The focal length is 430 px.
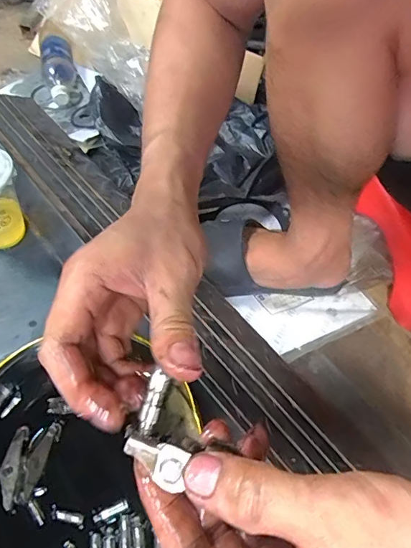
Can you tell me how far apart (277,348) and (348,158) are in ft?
0.937

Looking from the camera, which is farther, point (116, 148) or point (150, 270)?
point (116, 148)

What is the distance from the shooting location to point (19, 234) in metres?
0.606

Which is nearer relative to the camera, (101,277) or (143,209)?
(101,277)

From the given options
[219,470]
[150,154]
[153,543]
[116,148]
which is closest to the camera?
[219,470]

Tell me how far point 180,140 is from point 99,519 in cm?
35.4

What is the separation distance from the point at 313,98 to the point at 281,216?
1.193ft

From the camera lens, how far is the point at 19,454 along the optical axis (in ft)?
1.454

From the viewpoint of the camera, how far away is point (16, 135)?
1.930ft

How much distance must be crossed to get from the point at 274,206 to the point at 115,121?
28.1cm

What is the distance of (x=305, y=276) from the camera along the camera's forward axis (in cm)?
53.2

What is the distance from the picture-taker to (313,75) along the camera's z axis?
28.0 centimetres

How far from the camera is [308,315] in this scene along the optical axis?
58.2cm

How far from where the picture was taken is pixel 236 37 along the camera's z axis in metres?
0.356

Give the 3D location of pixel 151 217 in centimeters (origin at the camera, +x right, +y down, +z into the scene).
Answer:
(-3.1, -3.3, 24.3)

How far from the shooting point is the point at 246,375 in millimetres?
427

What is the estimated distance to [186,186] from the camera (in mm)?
277

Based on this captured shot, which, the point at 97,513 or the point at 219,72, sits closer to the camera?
the point at 219,72

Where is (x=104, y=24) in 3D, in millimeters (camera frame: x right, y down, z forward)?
(-186, -462, 730)

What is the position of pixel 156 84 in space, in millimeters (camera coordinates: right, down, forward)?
(-39, -152, 326)

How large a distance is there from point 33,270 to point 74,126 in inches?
10.94

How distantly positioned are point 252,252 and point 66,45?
58.0 cm

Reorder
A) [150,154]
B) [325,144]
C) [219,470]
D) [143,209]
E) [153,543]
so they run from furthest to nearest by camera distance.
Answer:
[153,543] > [325,144] > [150,154] > [143,209] > [219,470]
